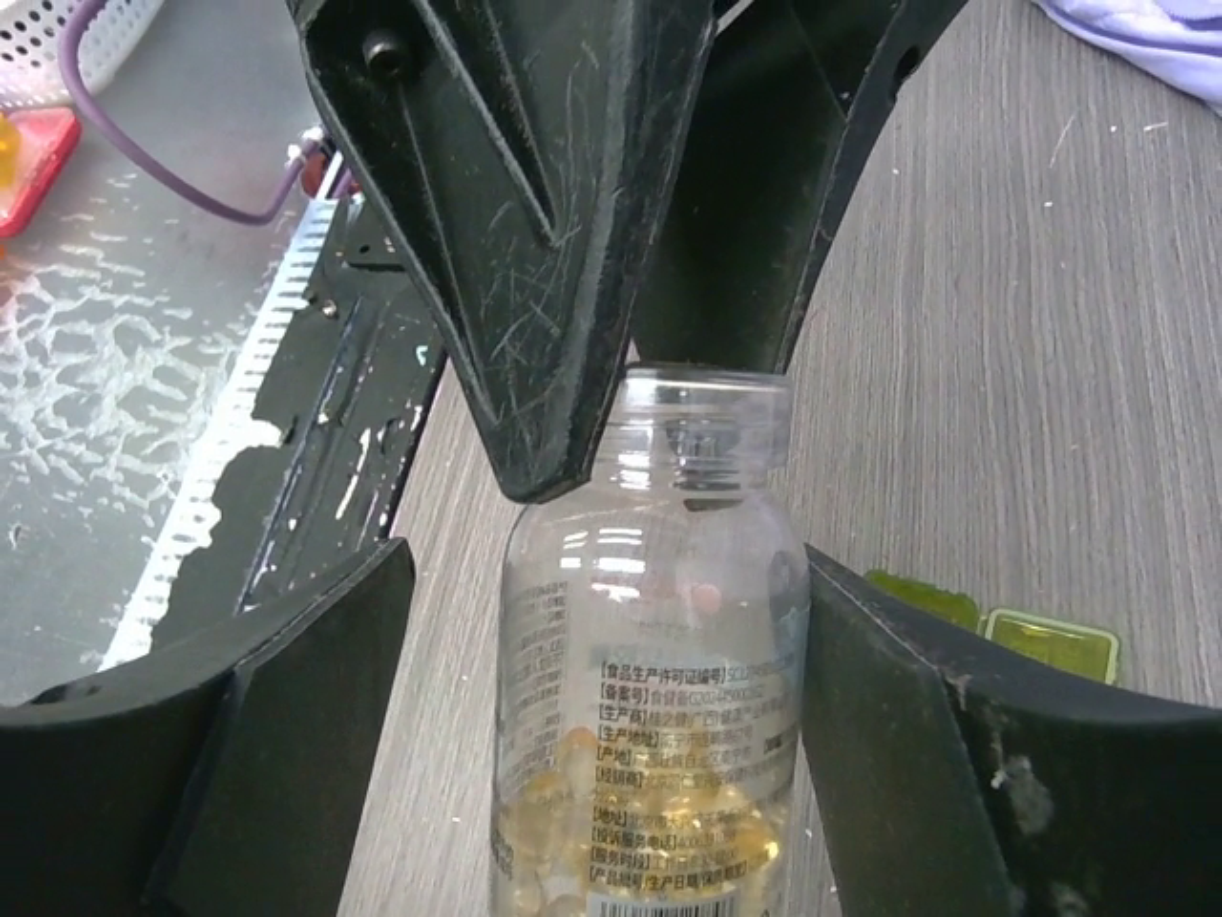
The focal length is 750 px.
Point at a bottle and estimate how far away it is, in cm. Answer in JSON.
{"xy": [652, 650], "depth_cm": 10.2}
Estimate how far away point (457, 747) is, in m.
0.31
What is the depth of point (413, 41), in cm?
11.4
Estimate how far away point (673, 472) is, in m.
0.10
